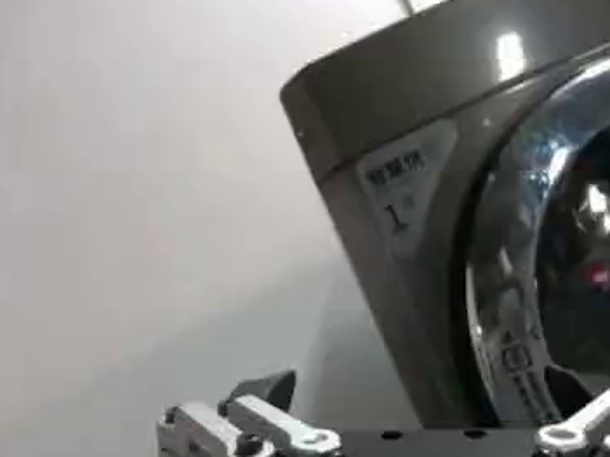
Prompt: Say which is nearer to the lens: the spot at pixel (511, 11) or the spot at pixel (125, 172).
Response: Closer: the spot at pixel (511, 11)

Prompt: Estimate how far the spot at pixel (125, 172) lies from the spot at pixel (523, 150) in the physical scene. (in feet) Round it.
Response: Roughly 3 feet.

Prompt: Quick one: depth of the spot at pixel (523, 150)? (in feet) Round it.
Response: The spot at pixel (523, 150) sits about 2 feet away.

